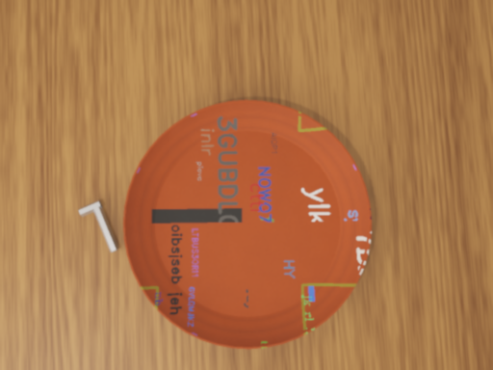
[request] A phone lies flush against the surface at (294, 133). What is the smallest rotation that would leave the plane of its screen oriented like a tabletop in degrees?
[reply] 27°.
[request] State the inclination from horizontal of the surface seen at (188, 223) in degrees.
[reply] 0°.
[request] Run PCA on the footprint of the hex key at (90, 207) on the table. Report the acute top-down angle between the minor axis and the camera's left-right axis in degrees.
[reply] 25°.
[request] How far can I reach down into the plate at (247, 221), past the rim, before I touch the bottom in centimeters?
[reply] 1 centimeter.
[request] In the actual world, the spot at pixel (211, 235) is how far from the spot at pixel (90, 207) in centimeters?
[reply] 9 centimeters.
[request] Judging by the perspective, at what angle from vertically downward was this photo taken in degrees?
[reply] 6°.
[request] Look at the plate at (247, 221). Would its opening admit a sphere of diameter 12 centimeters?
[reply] Yes.
